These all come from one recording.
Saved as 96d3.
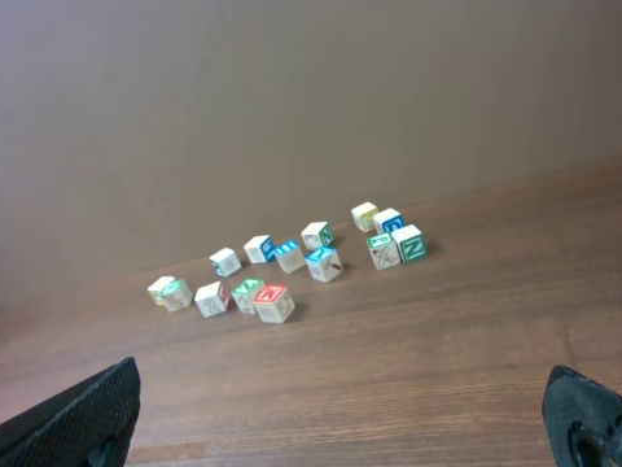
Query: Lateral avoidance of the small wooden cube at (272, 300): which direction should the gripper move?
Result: right
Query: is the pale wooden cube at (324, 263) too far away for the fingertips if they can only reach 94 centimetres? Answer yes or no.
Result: No.
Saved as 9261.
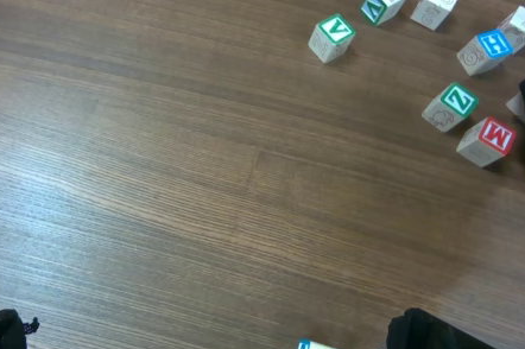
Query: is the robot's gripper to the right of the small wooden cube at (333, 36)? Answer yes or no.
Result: No.
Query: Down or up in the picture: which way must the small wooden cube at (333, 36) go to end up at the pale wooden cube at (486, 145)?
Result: down
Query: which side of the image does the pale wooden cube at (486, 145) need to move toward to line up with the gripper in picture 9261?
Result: left
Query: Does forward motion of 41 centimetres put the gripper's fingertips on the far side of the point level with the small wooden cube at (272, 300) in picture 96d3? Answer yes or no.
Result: Yes.
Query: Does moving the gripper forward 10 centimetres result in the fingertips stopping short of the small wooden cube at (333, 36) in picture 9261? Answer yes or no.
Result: Yes.
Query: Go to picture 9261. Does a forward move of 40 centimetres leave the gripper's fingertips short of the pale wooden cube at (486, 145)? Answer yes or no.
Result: No.
